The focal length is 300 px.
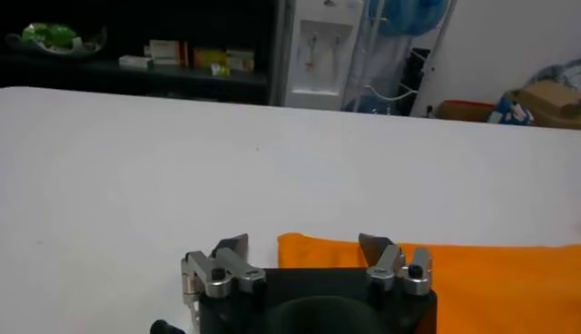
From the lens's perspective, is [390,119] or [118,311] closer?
[118,311]

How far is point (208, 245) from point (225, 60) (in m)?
1.50

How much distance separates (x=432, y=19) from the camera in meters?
1.30

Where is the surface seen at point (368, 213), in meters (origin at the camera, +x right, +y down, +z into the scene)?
(0.072, 0.039, 0.279)

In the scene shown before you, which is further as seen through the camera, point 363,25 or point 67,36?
point 363,25

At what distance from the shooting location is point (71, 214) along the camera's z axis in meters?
0.23

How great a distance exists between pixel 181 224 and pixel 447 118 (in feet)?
6.84

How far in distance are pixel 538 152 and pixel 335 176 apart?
0.34 metres

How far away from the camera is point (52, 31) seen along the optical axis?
1.29m

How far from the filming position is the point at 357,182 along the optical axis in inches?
12.48

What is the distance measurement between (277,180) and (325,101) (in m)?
1.26

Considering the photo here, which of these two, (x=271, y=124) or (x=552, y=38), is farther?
(x=552, y=38)

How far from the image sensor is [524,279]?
23.5cm

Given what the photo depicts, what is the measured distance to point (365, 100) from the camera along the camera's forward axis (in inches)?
67.52

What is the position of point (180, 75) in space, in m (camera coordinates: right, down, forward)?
(-0.531, -0.461, 1.433)

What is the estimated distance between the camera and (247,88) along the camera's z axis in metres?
1.54

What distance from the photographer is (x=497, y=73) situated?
6.329ft
